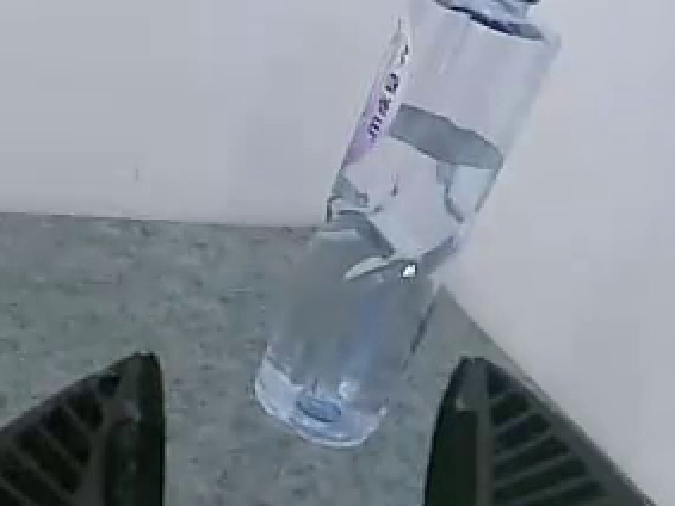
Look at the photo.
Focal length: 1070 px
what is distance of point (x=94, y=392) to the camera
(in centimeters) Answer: 11.3 cm
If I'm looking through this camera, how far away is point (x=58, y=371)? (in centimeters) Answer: 46.1 cm
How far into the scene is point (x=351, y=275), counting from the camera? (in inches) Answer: 18.5 in
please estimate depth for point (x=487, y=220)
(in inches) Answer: 26.0 in
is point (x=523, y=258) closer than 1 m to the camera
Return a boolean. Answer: true
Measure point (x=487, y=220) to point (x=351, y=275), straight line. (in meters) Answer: 0.210 m
